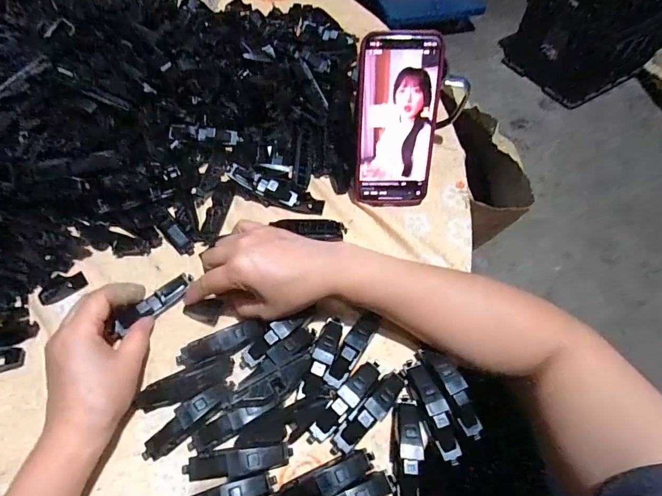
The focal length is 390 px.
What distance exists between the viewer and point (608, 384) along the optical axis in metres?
0.280

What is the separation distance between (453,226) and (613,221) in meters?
0.912

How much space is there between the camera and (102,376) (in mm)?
276

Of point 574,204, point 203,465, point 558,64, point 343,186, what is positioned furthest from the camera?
point 558,64

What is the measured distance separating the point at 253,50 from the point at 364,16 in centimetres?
23.5

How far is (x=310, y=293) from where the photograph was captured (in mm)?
316

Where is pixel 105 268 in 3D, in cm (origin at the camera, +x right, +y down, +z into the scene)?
(-22.4, 2.0, 38.0)

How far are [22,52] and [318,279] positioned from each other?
1.490ft

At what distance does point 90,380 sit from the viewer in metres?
0.270

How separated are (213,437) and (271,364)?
7.1 cm

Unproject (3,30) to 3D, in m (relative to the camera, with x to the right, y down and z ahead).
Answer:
(-0.394, -0.261, 0.462)

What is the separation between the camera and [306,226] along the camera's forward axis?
0.389m

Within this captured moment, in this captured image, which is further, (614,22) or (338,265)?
(614,22)

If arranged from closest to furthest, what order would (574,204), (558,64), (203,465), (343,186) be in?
(203,465) → (343,186) → (574,204) → (558,64)

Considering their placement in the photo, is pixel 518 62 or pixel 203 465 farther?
pixel 518 62

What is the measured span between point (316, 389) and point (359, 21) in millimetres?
523

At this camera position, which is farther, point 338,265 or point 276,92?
point 276,92

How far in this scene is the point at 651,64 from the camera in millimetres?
1243

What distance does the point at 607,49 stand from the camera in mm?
1232

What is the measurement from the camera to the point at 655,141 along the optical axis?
48.30 inches

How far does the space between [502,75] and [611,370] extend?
144.6cm

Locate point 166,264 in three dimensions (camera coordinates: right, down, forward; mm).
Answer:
(-165, 17, 385)

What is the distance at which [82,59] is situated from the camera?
39.7 centimetres
